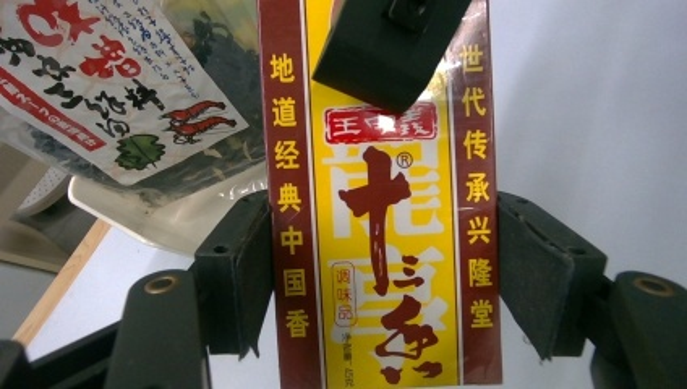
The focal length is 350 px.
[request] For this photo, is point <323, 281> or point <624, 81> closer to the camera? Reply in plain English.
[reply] Of point <624, 81> and point <323, 281>, the one nearer the lens is point <323, 281>.
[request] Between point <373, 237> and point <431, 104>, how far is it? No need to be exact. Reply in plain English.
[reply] The direct distance between point <431, 104> and point <373, 237> works out to 3 cm.
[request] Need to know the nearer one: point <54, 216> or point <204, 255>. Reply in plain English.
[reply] Comparing point <54, 216> and point <204, 255>, the smaller distance from the camera belongs to point <204, 255>.
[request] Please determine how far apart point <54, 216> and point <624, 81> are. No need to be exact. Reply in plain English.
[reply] Point <54, 216> and point <624, 81> are 200 cm apart.
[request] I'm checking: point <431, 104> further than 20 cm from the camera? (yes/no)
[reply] no
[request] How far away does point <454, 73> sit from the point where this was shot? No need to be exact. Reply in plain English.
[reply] In camera coordinates, point <454, 73> has a depth of 8 cm.
